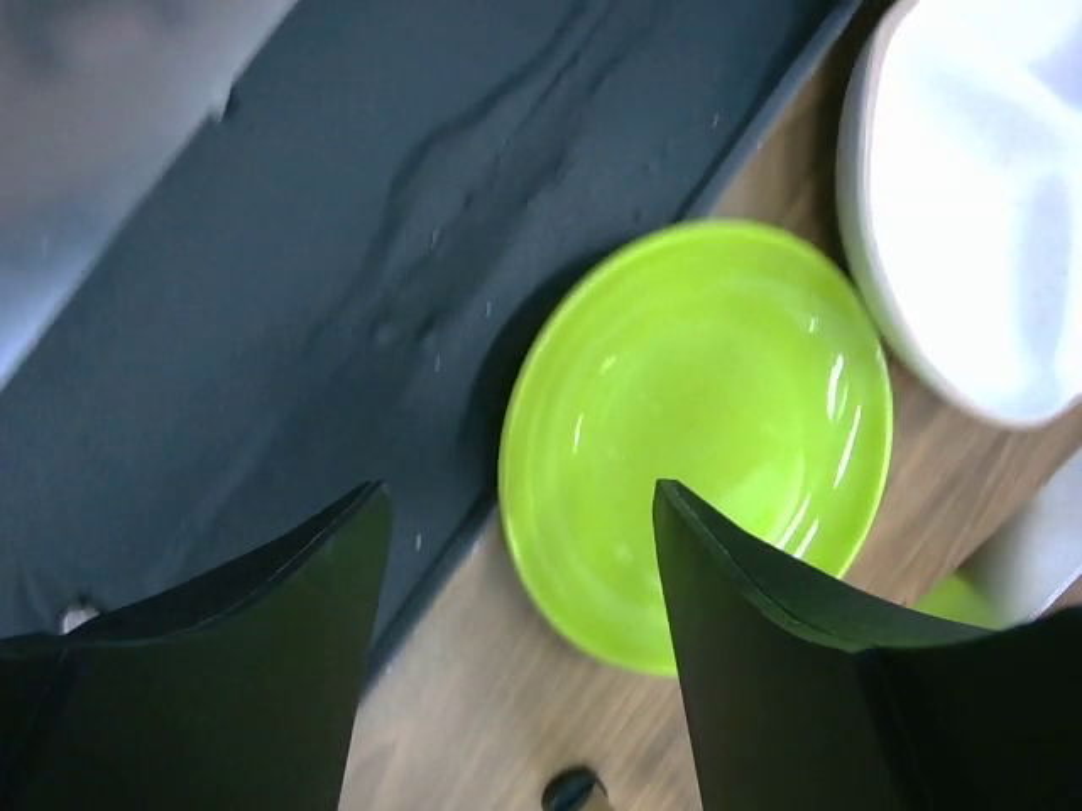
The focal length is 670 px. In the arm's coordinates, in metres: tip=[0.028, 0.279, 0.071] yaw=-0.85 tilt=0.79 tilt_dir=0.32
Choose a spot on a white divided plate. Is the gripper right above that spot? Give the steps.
White divided plate: at (959, 151)
Spot straight below the gripper: (455, 446)
Offset right in the picture ≈ 0.174 m
Offset up in the picture ≈ 0.093 m
Picture right, in the arm's axes = (cos(yaw), sin(yaw)) = (cos(-0.85), sin(-0.85)) = (0.660, -0.751)
Picture up, in the arm's axes = (-sin(yaw), cos(yaw)) = (0.751, 0.660)
Move = offset right · picture right + offset up · picture up = 0.174 · (0.660, -0.751) + 0.093 · (0.751, 0.660) = (0.185, -0.069) m
Goal = tip + move = (0.028, 0.279) + (0.185, -0.069) = (0.213, 0.210) m
Distance to move = √(0.185² + (-0.069)²) = 0.197 m
Lined up (within 0.02 m)? 0.197 ≥ 0.02, so no
